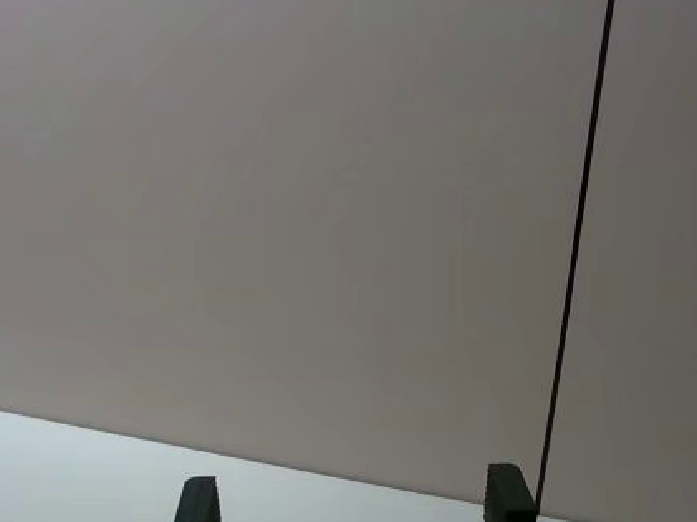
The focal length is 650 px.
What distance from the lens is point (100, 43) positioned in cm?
52.0

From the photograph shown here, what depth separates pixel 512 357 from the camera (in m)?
0.50

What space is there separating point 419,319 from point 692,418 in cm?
21.5

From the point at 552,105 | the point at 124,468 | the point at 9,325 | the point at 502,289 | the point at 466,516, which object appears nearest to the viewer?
the point at 552,105

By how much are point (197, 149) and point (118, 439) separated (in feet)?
0.97

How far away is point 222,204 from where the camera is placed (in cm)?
53.2

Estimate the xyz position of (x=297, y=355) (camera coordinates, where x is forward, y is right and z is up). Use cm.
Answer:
(55.6, -4.4, -8.1)

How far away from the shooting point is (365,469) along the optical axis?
0.57 metres

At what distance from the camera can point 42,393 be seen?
64.6 cm

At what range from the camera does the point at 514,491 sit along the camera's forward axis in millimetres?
149

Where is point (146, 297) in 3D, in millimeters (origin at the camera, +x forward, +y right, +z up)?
(579, -181, -33)

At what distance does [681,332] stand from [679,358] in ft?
0.07

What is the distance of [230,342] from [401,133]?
0.771 feet

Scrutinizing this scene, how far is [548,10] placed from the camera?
1.406ft

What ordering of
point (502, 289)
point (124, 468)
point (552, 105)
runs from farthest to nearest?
point (124, 468)
point (502, 289)
point (552, 105)

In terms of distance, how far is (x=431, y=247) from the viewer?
496mm

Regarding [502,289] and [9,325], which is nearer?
[502,289]

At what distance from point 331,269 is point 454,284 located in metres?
0.10

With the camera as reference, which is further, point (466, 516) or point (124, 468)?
point (124, 468)

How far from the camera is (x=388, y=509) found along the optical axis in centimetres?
54.0

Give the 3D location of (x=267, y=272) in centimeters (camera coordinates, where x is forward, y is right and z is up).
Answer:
(54.0, -6.7, -1.0)

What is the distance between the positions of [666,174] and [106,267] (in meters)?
0.46
